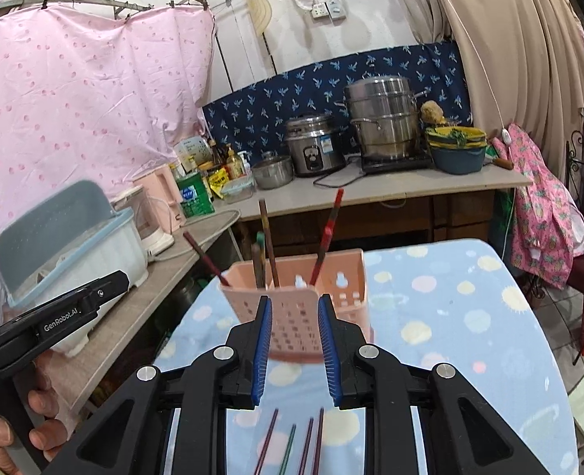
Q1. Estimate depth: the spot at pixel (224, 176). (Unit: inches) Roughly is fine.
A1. 47 in, roughly.

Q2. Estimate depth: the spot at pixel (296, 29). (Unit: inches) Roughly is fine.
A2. 41 in, roughly.

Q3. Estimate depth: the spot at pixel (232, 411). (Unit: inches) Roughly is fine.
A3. 12 in, roughly.

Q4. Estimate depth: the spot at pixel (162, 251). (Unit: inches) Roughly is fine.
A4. 29 in, roughly.

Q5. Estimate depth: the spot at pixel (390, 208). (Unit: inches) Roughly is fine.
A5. 33 in, roughly.

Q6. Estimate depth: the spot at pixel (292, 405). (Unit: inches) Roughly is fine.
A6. 11 in, roughly.

